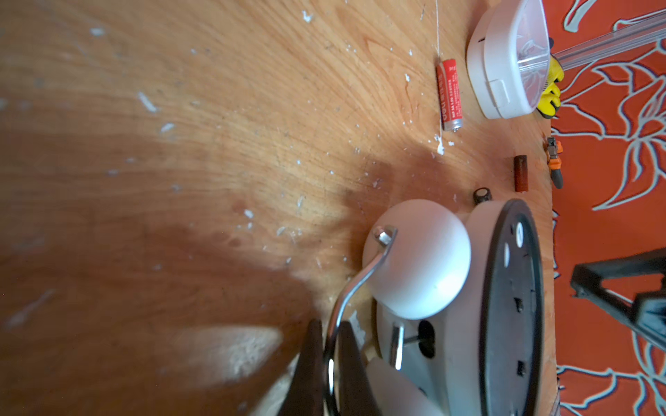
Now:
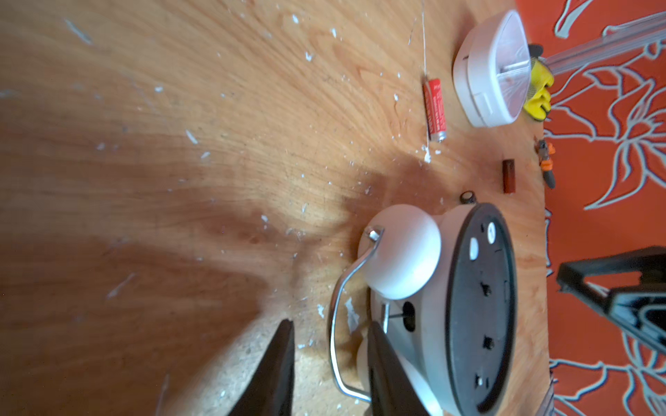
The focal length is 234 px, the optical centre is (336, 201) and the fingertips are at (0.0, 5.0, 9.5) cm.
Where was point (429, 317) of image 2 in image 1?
[457, 344]
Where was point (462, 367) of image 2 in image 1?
[499, 409]
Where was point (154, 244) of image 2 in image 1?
[86, 247]
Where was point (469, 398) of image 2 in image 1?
out of view
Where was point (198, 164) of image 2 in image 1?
[156, 139]
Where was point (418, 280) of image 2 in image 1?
[443, 297]
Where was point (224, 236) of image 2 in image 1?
[193, 237]
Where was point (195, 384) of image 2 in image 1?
out of view
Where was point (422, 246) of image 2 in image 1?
[449, 252]
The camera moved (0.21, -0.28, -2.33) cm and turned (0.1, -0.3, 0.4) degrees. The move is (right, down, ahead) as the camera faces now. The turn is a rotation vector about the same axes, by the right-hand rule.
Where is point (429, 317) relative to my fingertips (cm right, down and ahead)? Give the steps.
In image 1: (457, 344)
Lens distortion: small
Corrected for the turn = (457, 344) rotated by (-0.1, 0.3, -0.4) degrees = (460, 344)
Disparity in x = 460 - 429 = 31 px
Pixels from centre = 460 - 336 = 124 px
Depth = (focal length · move right - pixels from centre · move ahead) / disparity = (234 · 0.21 - 124 · (-2.33)) / 31 = (49.14 - (-288.92)) / 31 = 338.06 / 31 = 10.9 cm
Right of the camera ≈ 4.3 cm
Down from the camera ≈ 5.1 cm
Offset = (right, down, depth) - fingertips = (4.3, 5.1, 10.9) - (0.0, 5.0, 9.5) = (4.3, 0.1, 1.4) cm
Between the fingers? maybe
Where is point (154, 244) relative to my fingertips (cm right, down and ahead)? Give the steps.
In image 1: (86, 247)
Lens distortion: small
Corrected for the turn = (86, 247) rotated by (-0.1, 0.3, -0.4) degrees = (89, 249)
Disparity in x = 89 - 154 = -65 px
Pixels from centre = 89 - 336 = -247 px
Depth = (focal length · move right - pixels from centre · move ahead) / disparity = (234 · 0.21 - (-247) · (-2.33)) / (-65) = (49.14 - 575.51) / (-65) = -526.37 / (-65) = 8.1 cm
Right of the camera = (x - centre x) · depth / focal length = (154 - 336) · 8.1 / 234 = -6.3 cm
Down from the camera = (y - centre y) · depth / focal length = (244 - 201) · 8.1 / 234 = 1.5 cm
Offset = (right, down, depth) - fingertips = (-6.3, 1.5, 8.1) - (0.0, 5.0, 9.5) = (-6.3, -3.5, -1.4) cm
Between the fingers? no
